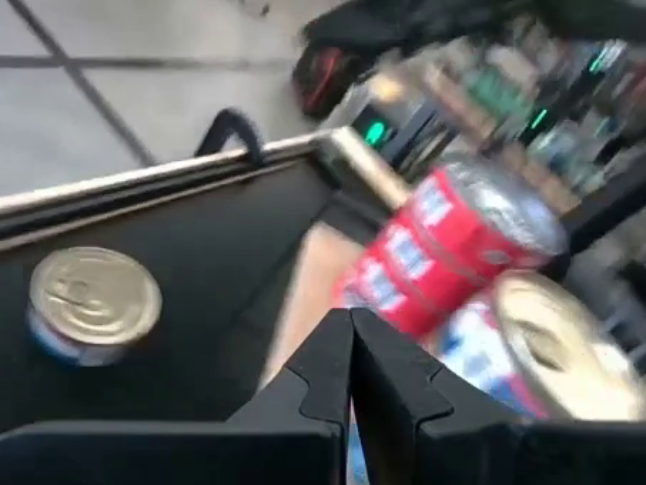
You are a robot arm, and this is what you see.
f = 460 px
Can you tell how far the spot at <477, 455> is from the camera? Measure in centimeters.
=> I'd estimate 4.5 centimeters.
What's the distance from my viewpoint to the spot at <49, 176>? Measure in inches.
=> Looks like 59.6 inches.
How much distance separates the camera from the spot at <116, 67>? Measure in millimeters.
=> The spot at <116, 67> sits about 2128 millimeters away.
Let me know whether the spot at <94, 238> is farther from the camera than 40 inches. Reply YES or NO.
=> NO.
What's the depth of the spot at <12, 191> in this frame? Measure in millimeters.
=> 1395 millimeters from the camera.
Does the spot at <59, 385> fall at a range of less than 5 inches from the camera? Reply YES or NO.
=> NO.
